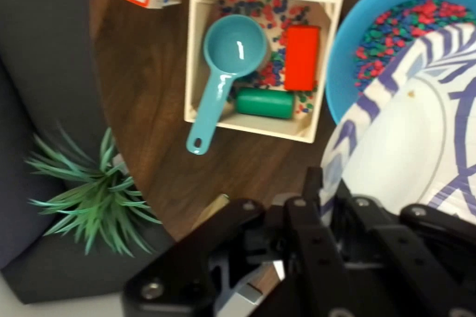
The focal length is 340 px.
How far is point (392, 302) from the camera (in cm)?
8.3
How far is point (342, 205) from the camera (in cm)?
13.4
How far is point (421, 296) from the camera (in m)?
0.075
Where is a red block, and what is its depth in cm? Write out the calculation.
Position in the image: (303, 34)
Edge pixels: (299, 90), (303, 25)
Size in the image = √((303 − 299)² + (90 − 25)²) = 65 px
Real size ≈ 6.2 cm
Depth = focal length × real size / size in the image = 340 × 6.2 / 65 = 32.4 cm
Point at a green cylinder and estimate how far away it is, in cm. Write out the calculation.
Position in the image: (262, 102)
Edge pixels: (235, 99), (293, 106)
Size in the image = √((293 − 235)² + (106 − 99)²) = 58 px
Real size ≈ 6.3 cm
Depth = focal length × real size / size in the image = 340 × 6.3 / 58 = 36.9 cm
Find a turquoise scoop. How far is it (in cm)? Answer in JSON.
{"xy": [235, 44], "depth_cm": 34.6}
